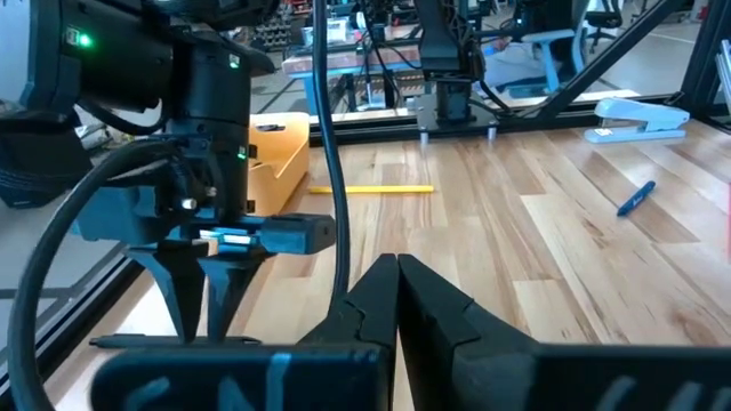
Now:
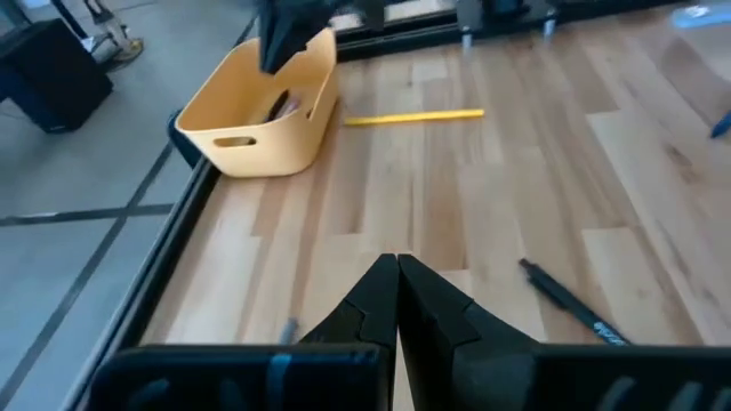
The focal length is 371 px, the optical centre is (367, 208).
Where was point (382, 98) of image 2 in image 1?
[346, 175]
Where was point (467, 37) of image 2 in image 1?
[424, 134]
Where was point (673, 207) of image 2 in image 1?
[590, 265]
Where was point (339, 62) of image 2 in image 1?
[311, 146]
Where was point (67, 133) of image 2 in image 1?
[31, 209]
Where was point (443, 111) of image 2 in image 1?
[399, 187]
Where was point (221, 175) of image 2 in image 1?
hidden
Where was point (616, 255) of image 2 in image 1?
[542, 301]
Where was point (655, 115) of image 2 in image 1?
[574, 198]
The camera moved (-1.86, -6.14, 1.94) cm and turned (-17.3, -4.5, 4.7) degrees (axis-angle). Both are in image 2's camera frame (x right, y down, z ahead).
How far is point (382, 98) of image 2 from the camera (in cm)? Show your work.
Same point in image 1: (346, 175)
Lens distortion: small
Without the rotation = (346, 175) rotated by (17.3, 4.5, -4.7) degrees = (367, 56)
Shift in y = 56 − 98 = -42 px
Pixels from centre = 56 − 208 = -152 px
Depth = (focal length × move down − pixels from centre × move ahead) / shift = (371 × (-6.14) − (-152) × 1.94) / (-42) = (-2277.94 − (-294.88)) / (-42) = -1983.06 / (-42) = 47.2 cm
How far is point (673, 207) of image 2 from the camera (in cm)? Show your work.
Same point in image 1: (590, 265)
Lens distortion: small
Without the rotation = (590, 265) rotated by (17.3, 4.5, -4.7) degrees = (633, 131)
Shift in y = 131 − 207 = -76 px
Pixels from centre = 131 − 208 = -77 px
Depth = (focal length × move down − pixels from centre × move ahead) / shift = (371 × (-6.14) − (-77) × 1.94) / (-76) = (-2277.94 − (-149.38)) / (-76) = -2128.56 / (-76) = 28.0 cm
